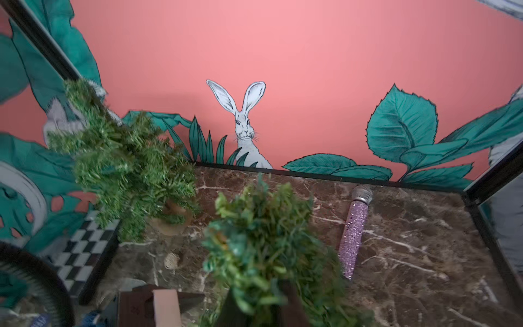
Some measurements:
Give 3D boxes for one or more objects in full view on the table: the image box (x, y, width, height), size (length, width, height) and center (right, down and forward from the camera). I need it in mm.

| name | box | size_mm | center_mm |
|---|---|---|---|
| pink glitter microphone | [338, 185, 34, 94] | [218, 44, 47] | [229, 151, 457] |

